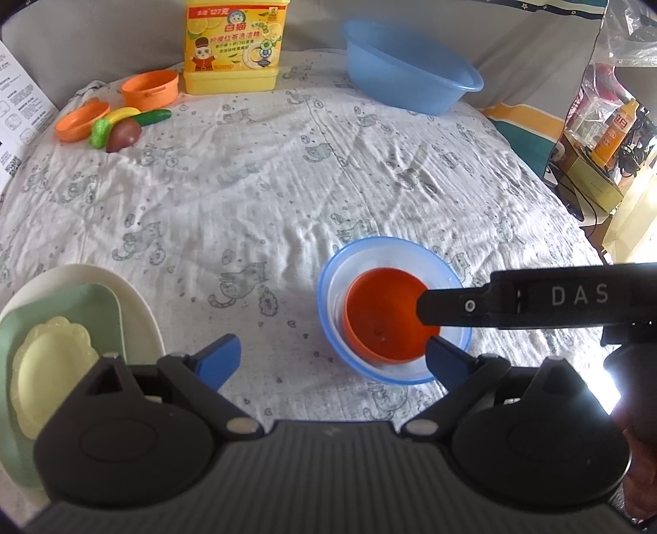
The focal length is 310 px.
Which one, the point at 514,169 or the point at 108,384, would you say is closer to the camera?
the point at 108,384

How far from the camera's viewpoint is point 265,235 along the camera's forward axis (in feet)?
0.816

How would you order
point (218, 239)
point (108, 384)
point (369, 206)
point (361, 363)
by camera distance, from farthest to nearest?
point (369, 206), point (218, 239), point (361, 363), point (108, 384)

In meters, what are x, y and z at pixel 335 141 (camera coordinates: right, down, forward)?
(0.005, -0.152, 0.359)

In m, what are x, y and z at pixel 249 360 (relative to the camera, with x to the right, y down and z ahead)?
(-0.053, 0.063, 0.187)

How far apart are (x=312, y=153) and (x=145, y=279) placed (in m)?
0.225

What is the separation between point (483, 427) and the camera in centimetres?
5.5

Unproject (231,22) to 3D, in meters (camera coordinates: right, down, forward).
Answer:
(-0.136, -0.330, 0.304)

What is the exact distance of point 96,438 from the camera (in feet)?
0.142

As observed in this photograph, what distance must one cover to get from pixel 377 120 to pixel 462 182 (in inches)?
6.21

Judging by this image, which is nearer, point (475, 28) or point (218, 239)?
point (218, 239)

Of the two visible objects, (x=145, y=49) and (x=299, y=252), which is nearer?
(x=299, y=252)

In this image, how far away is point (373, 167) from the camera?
0.343 m

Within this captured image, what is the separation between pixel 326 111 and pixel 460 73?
315 mm

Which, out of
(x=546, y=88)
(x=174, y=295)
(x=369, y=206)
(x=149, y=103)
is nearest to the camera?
(x=174, y=295)

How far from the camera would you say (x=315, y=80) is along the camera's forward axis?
46.9cm

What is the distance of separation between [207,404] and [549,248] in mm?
413

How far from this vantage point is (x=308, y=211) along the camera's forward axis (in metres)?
0.277

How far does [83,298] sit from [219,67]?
364mm

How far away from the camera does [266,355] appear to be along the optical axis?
0.625ft

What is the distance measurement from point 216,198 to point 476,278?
0.838 feet

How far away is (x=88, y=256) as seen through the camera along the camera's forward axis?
20.0 cm

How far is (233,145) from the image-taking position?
12.42 inches
